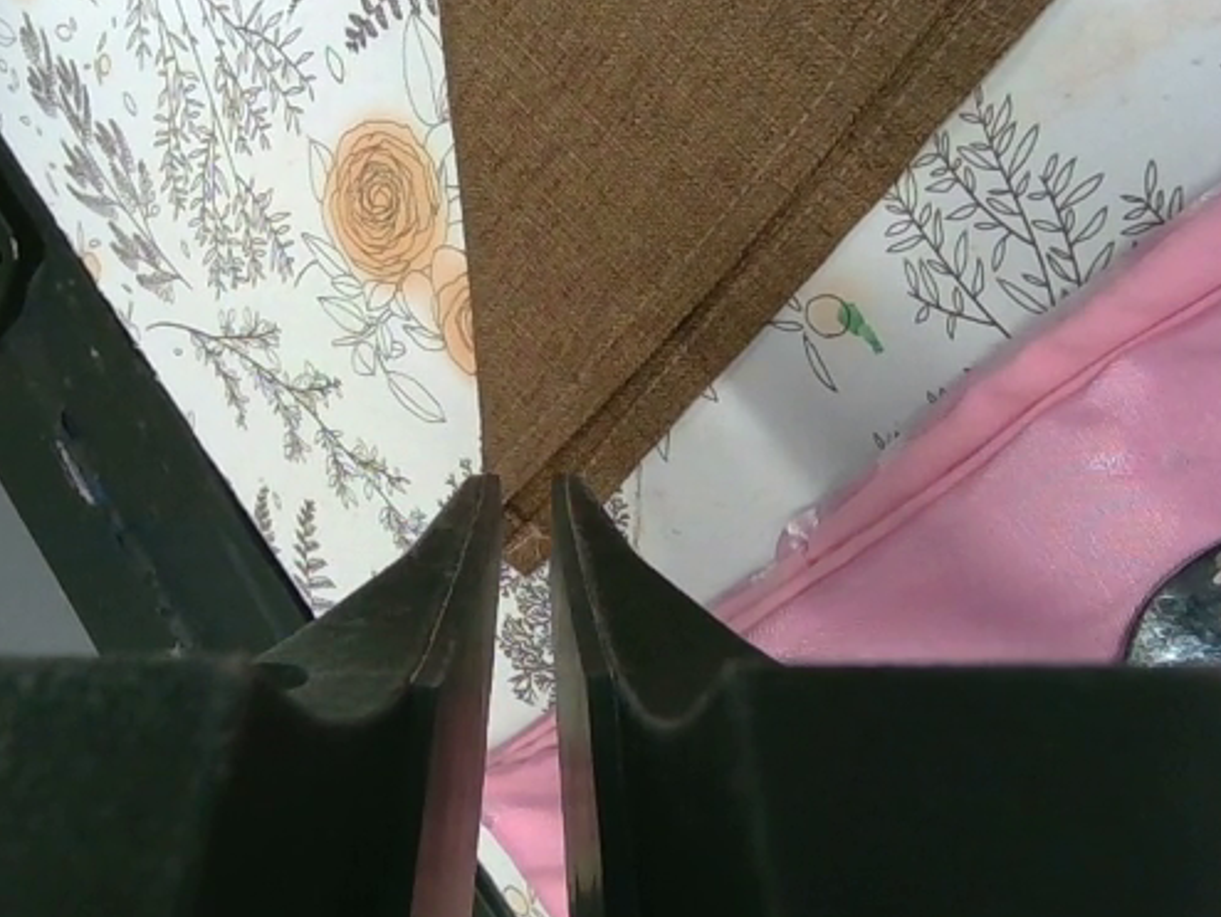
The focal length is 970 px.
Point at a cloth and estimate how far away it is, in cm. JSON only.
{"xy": [1143, 428], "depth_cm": 14.4}
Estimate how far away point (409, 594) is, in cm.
9.6
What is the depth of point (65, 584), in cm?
38.1
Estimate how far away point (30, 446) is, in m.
0.376
